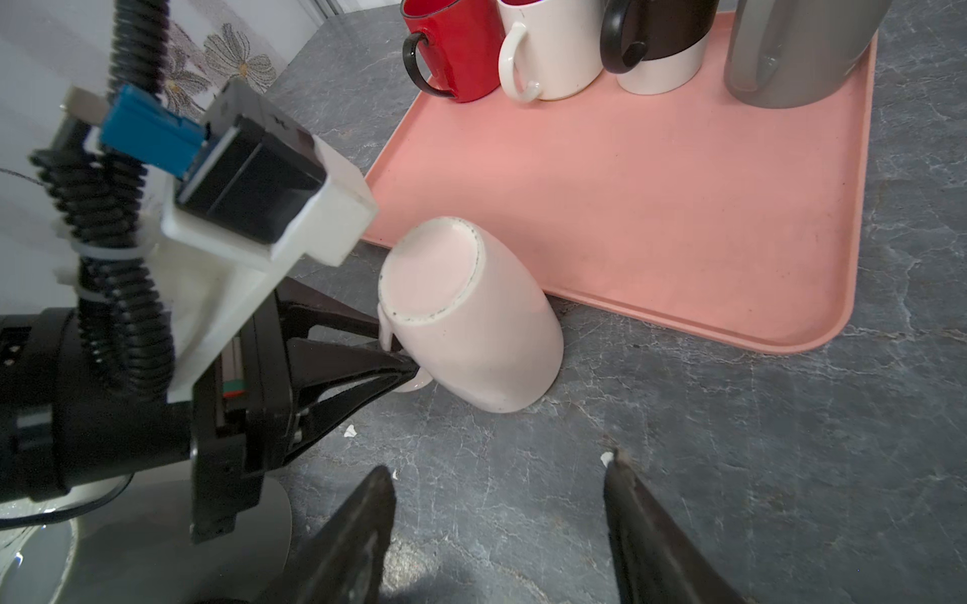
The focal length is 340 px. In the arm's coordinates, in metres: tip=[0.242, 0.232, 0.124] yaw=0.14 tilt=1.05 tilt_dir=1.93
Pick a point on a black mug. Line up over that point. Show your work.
Black mug: at (652, 32)
Spot straight below the gripper: (567, 495)
Gap right in the picture: about 0.103 m
Gap up in the picture: about 0.262 m
Picture right, in the arm's axes = (cos(yaw), sin(yaw)) = (cos(0.14), sin(0.14)) = (0.990, 0.140)
Picture up, in the arm's axes = (-sin(yaw), cos(yaw)) = (-0.140, 0.990)
Move = gap right * picture right + gap up * picture up = 0.103 * (0.990, 0.140) + 0.262 * (-0.140, 0.990) = (0.065, 0.274) m
Goal = tip + move = (0.242, 0.232) + (0.065, 0.274) = (0.307, 0.506) m
Length of the move = sqrt(0.065^2 + 0.274^2) = 0.282 m
Lined up before moving (within 0.02 m)? 0.282 >= 0.02, so no
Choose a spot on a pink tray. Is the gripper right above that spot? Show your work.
Pink tray: at (676, 208)
Spot straight below the gripper: (567, 495)
Gap right in the picture: about 0.095 m
Gap up in the picture: about 0.158 m
Picture right, in the arm's axes = (cos(yaw), sin(yaw)) = (cos(0.14), sin(0.14)) = (0.990, 0.140)
Picture up, in the arm's axes = (-sin(yaw), cos(yaw)) = (-0.140, 0.990)
Move = gap right * picture right + gap up * picture up = 0.095 * (0.990, 0.140) + 0.158 * (-0.140, 0.990) = (0.072, 0.170) m
Goal = tip + move = (0.242, 0.232) + (0.072, 0.170) = (0.314, 0.402) m
Length of the move = sqrt(0.072^2 + 0.170^2) = 0.185 m
Lined up (within 0.02 m)? 0.185 >= 0.02, so no
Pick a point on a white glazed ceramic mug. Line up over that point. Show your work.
White glazed ceramic mug: at (465, 307)
Spot straight below the gripper: (567, 495)
Gap right in the picture: about -0.017 m
Gap up in the picture: about 0.061 m
Picture right, in the arm's axes = (cos(yaw), sin(yaw)) = (cos(0.14), sin(0.14)) = (0.990, 0.140)
Picture up, in the arm's axes = (-sin(yaw), cos(yaw)) = (-0.140, 0.990)
Move = gap right * picture right + gap up * picture up = -0.017 * (0.990, 0.140) + 0.061 * (-0.140, 0.990) = (-0.025, 0.058) m
Goal = tip + move = (0.242, 0.232) + (-0.025, 0.058) = (0.217, 0.290) m
Length of the move = sqrt((-0.025)^2 + 0.058^2) = 0.063 m
Lined up before moving (within 0.02 m)? 0.063 >= 0.02, so no
